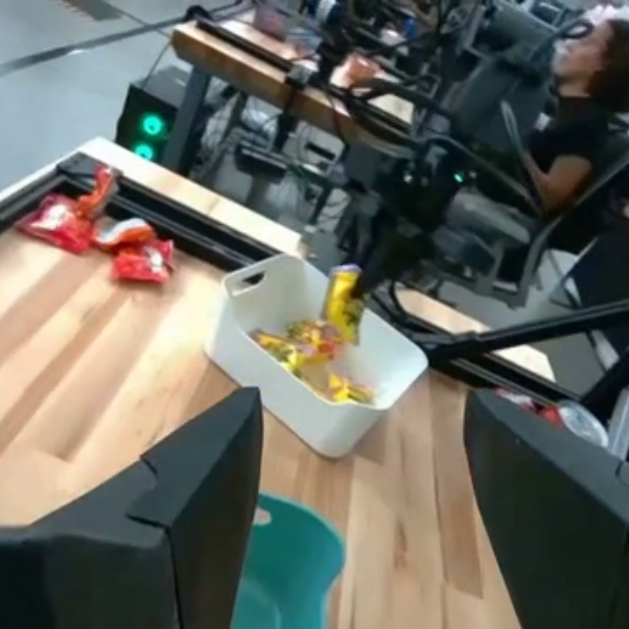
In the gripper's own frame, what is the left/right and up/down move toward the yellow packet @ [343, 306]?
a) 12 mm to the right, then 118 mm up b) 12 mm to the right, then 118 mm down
b
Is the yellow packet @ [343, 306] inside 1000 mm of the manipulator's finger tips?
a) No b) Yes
b
